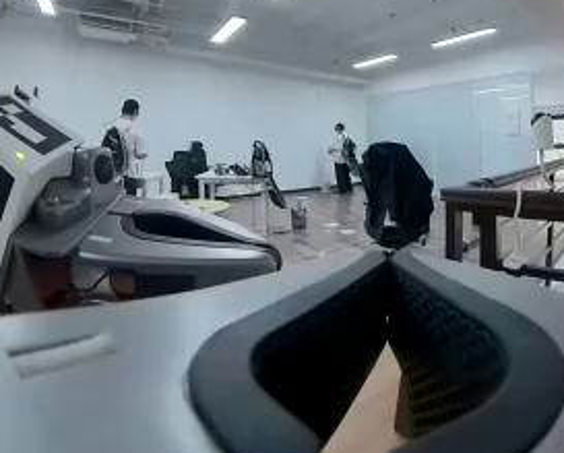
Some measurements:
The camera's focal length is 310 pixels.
Nearer to camera: the point at 498,44, or the point at 496,212? Format: JSON
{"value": "point at 496,212"}
The point at 391,218 — depth (m)? Round it. Format: JSON
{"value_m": 2.2}
Estimate the camera's range to the point at 484,127. I need it in m. Round it. Format: JSON
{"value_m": 4.1}
From where the camera is, is the point at 224,253 the more distant one compared to the point at 418,81? Format: JSON
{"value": false}
